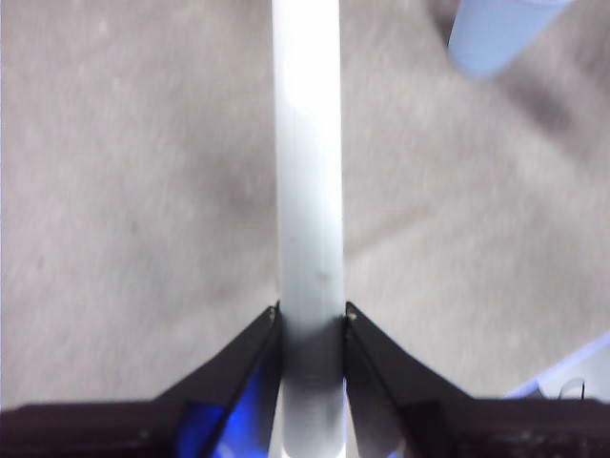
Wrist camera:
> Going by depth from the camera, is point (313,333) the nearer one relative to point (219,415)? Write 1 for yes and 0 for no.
0
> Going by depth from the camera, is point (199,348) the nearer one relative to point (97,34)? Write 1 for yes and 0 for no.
1
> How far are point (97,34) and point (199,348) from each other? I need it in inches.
11.6in
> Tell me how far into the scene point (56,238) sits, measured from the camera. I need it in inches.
13.3in
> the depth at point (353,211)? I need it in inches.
13.9in
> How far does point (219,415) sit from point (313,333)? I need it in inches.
1.7in
